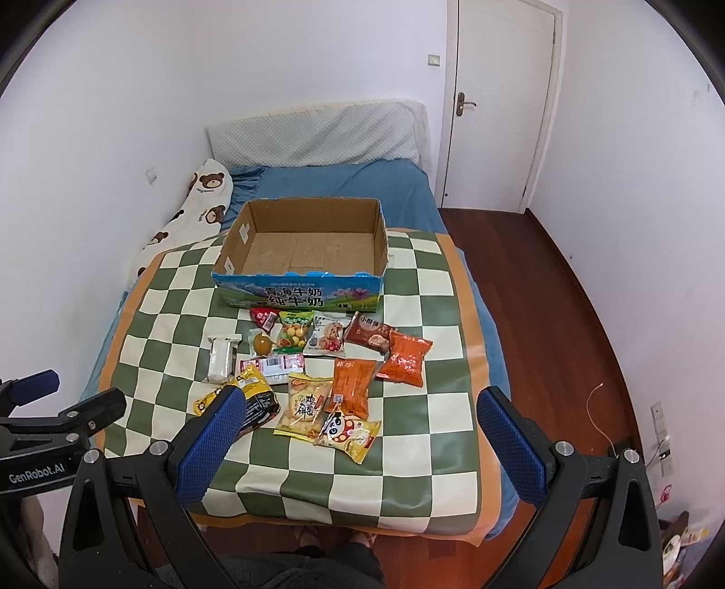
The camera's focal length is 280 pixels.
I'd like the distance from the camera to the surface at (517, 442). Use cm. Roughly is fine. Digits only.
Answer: 8
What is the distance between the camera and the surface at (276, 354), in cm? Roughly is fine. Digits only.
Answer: 55
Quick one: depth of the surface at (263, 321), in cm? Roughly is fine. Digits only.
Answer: 57
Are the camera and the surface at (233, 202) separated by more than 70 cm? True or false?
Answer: true
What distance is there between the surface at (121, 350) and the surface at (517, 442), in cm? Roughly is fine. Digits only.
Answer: 77
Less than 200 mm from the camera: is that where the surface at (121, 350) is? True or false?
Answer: false
